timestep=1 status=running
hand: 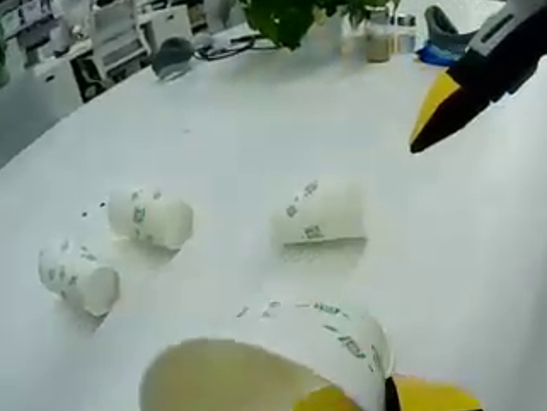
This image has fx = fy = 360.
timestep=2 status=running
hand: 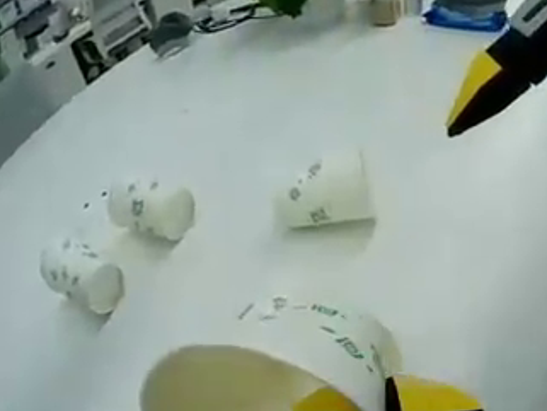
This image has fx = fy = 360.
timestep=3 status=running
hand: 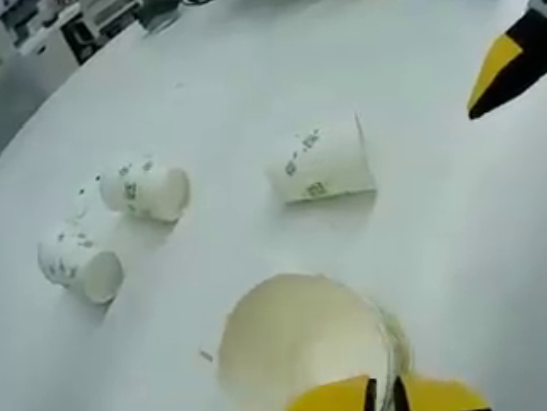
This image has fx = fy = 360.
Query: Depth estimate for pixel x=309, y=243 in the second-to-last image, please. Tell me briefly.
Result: It's roughly 33.5 centimetres from the lens.
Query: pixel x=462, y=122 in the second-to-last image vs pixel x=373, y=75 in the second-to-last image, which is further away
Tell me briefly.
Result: My answer is pixel x=373, y=75 in the second-to-last image.
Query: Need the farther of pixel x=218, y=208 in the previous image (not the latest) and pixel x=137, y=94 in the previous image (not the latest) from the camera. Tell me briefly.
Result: Pixel x=137, y=94 in the previous image (not the latest) is the farther one.
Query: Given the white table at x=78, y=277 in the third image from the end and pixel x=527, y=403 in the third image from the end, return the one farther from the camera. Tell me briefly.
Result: The white table at x=78, y=277 in the third image from the end sits farther back.
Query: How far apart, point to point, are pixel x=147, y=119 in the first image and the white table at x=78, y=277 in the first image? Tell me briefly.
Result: About 47.5 centimetres, straight-line.
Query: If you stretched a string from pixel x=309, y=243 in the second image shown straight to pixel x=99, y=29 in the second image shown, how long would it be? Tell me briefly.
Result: ~284.0 centimetres
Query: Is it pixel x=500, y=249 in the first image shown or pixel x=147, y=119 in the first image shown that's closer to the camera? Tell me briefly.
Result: That's pixel x=500, y=249 in the first image shown.
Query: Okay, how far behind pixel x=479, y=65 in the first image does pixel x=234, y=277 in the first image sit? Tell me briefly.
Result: My estimate is 18.3 centimetres.
